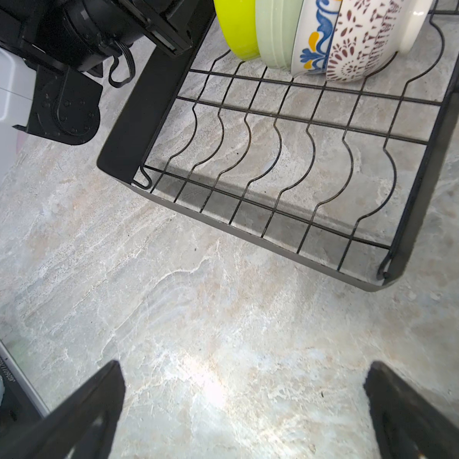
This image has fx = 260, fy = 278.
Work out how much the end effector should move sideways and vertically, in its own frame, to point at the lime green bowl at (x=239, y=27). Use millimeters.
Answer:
The gripper should go 9 millimeters to the left and 134 millimeters up.
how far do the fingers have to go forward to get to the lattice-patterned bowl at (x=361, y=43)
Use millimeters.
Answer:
The lattice-patterned bowl at (x=361, y=43): 179 millimeters.
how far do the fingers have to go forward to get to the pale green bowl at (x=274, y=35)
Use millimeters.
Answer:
The pale green bowl at (x=274, y=35): 194 millimeters.
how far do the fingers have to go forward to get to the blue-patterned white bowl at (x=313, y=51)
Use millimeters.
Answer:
The blue-patterned white bowl at (x=313, y=51): 187 millimeters.
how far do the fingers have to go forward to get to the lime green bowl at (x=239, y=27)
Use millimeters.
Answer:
The lime green bowl at (x=239, y=27): 207 millimeters.
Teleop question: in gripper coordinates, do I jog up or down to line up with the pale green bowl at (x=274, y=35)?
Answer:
In the gripper frame, the vertical direction toward the pale green bowl at (x=274, y=35) is up.
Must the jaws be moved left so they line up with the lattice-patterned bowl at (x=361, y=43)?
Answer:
No.
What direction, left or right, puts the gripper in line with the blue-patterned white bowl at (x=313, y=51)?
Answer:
Right.
